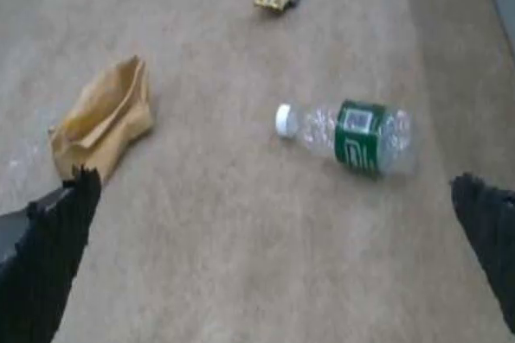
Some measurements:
Between the bottle at (369, 136) and the tan paper bag at (109, 117), the object deeper in the scene is the tan paper bag.
The object referred to as the bottle at (369, 136) is roughly 17.9 cm long.
